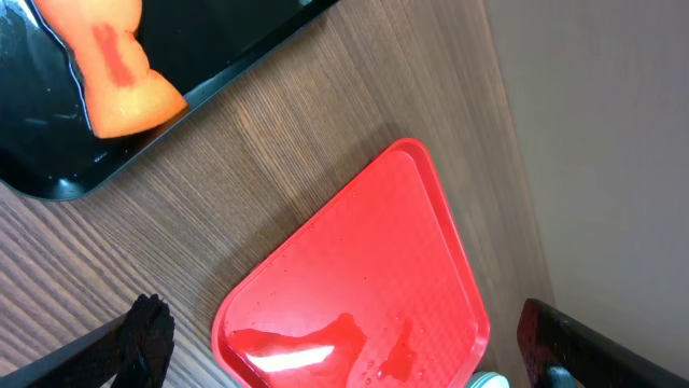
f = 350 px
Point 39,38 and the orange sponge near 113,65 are 0.050 m apart.
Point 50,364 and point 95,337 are 0.009 m apart.
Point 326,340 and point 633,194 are 0.484 m apart.
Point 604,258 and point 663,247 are 0.094 m apart.
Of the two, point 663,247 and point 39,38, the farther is point 663,247.
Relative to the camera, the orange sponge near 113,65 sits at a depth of 0.194 m.
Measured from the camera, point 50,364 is 0.061 m away.
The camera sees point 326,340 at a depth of 0.366 m.
